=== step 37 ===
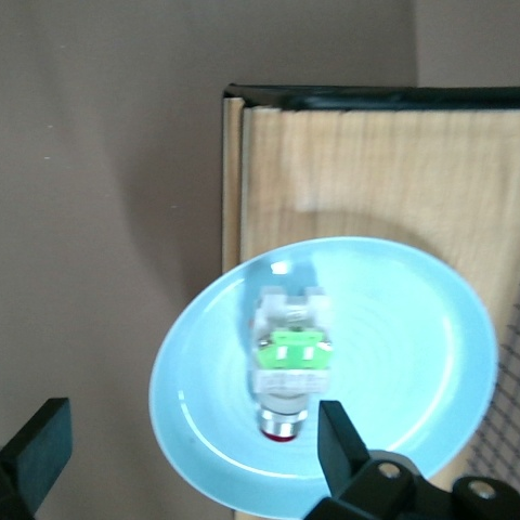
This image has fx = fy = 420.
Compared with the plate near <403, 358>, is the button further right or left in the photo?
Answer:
Left
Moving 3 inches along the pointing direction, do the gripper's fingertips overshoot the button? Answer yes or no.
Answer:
Yes
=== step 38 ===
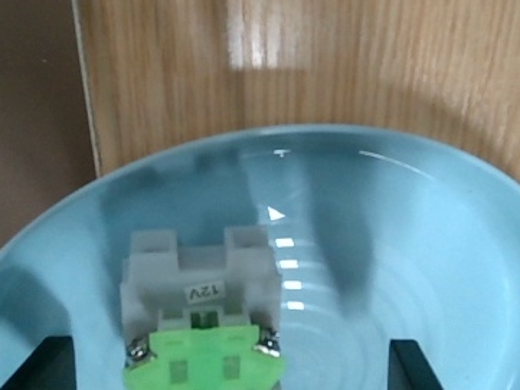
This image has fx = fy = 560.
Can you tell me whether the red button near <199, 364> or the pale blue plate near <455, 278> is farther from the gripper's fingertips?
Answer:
The pale blue plate
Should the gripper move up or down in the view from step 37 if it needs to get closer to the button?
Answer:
Up
